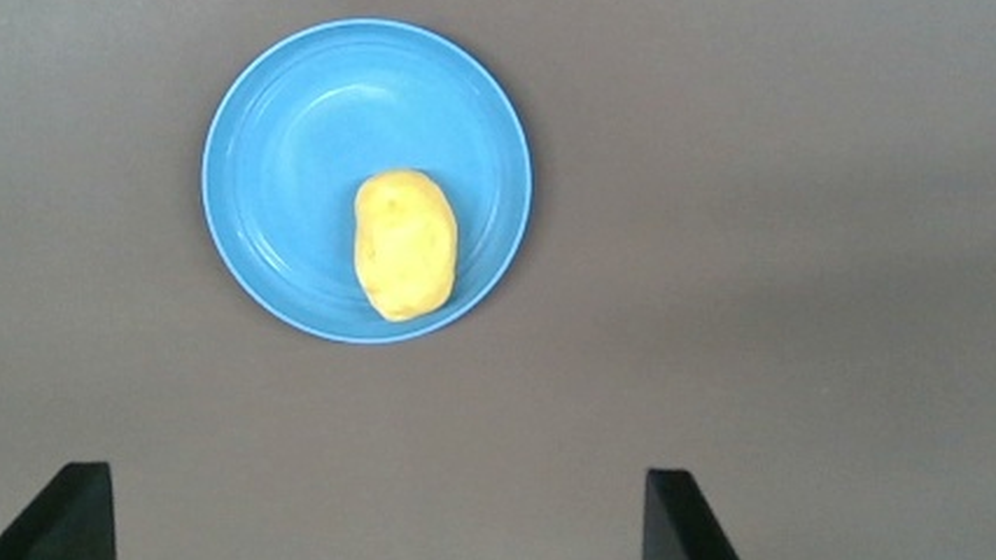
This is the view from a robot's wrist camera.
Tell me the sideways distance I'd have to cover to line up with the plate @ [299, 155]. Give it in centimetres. Left: 7.7 centimetres
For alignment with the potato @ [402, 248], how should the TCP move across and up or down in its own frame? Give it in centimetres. Left: 1.1 centimetres / down: 3.4 centimetres
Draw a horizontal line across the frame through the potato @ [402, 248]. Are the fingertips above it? No
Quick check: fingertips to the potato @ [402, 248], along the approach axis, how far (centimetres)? Approximately 35.8 centimetres
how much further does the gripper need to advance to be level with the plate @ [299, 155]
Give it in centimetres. Approximately 40.3 centimetres
